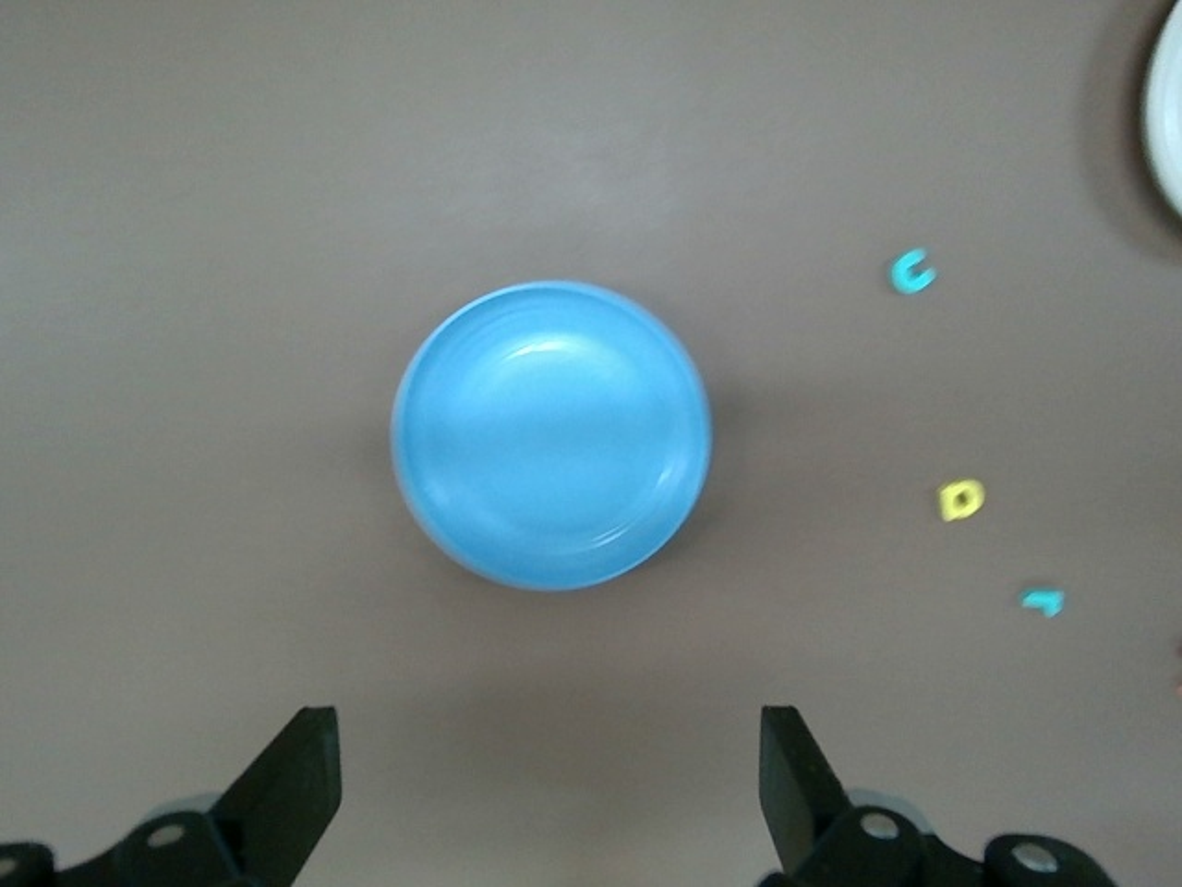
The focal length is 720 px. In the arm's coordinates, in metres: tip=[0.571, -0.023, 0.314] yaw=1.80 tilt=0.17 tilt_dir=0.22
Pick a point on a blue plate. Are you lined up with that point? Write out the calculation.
Blue plate: pixel (551, 420)
Going straight down, the gripper lands at: (581, 425)
Gap right in the picture ≈ -0.020 m
Gap up in the picture ≈ 0.004 m
Picture right, in the arm's axes = (cos(yaw), sin(yaw)) = (cos(1.80), sin(1.80)) = (-0.227, 0.974)
Picture up, in the arm's axes = (-sin(yaw), cos(yaw)) = (-0.974, -0.227)
Move = gap right · picture right + gap up · picture up = -0.020 · (-0.227, 0.974) + 0.004 · (-0.974, -0.227) = (0.001, -0.020) m
Goal = tip + move = (0.571, -0.023) + (0.001, -0.020) = (0.572, -0.043) m
Length of the move = √(0.001² + (-0.020)²) = 0.02002 m
Lined up (within 0.02 m)? 0.02002 ≥ 0.02, so no
